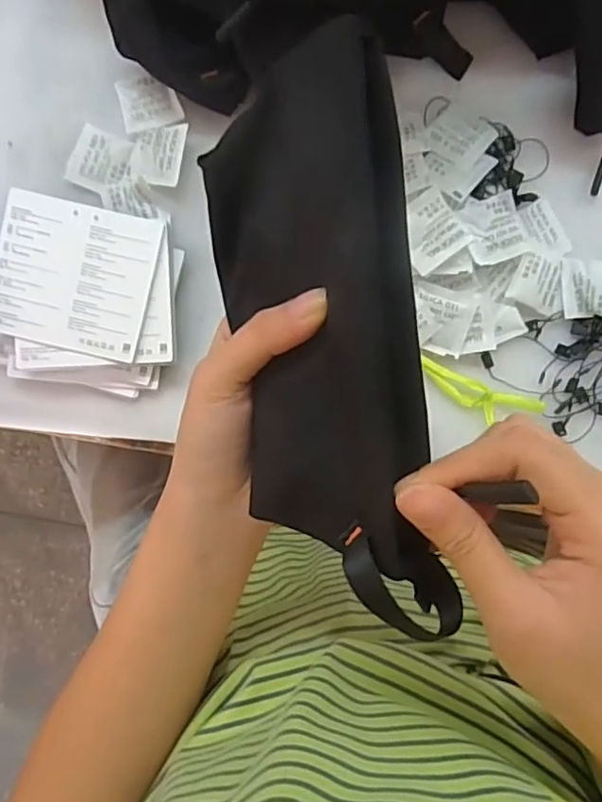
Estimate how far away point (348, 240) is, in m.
0.220
